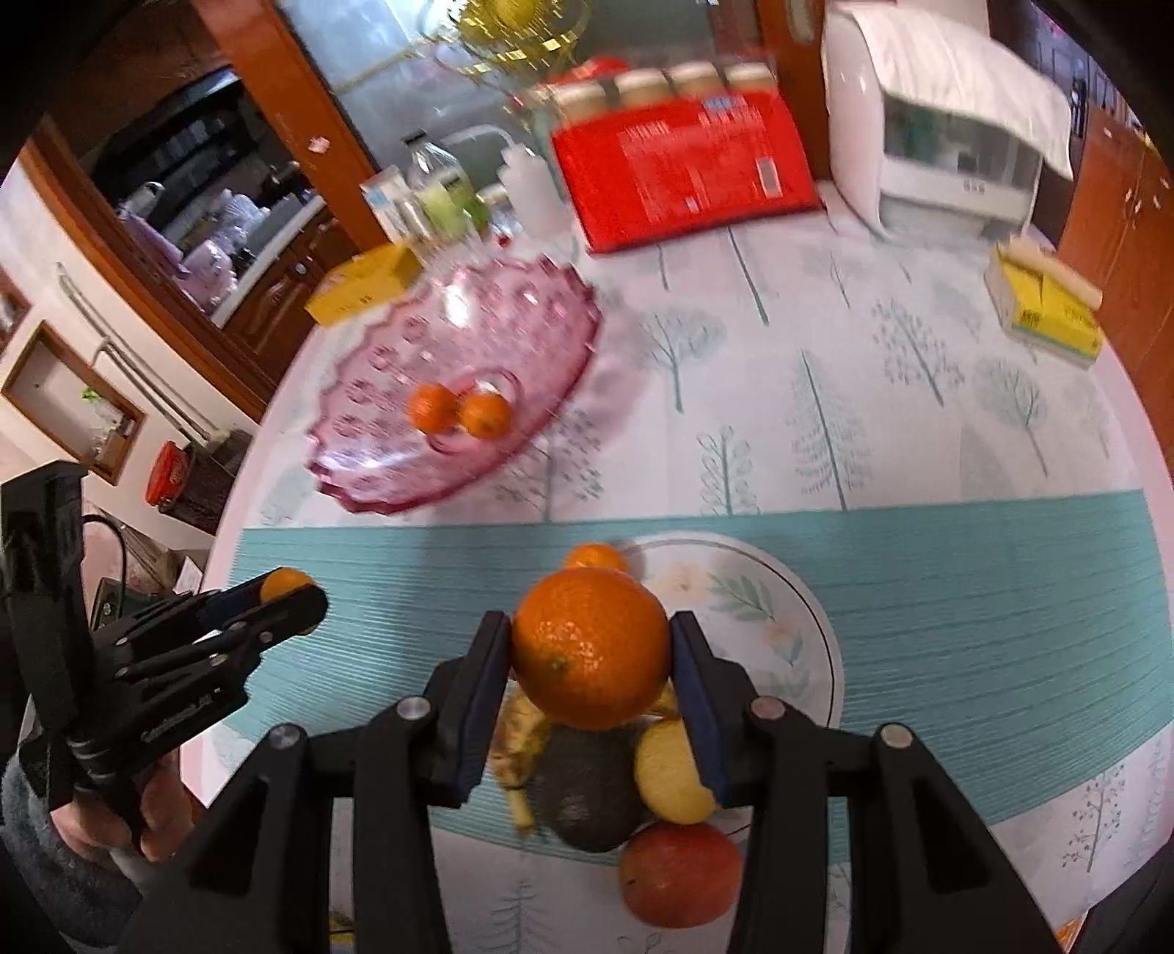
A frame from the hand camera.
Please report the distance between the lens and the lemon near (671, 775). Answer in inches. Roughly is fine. 7 inches
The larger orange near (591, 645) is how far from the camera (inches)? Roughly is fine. 4 inches
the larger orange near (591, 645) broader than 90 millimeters nope
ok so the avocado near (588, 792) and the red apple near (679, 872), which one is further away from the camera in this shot the avocado
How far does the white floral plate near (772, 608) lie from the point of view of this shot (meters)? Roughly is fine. 0.25 meters
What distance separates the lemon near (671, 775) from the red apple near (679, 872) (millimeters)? 54 millimeters
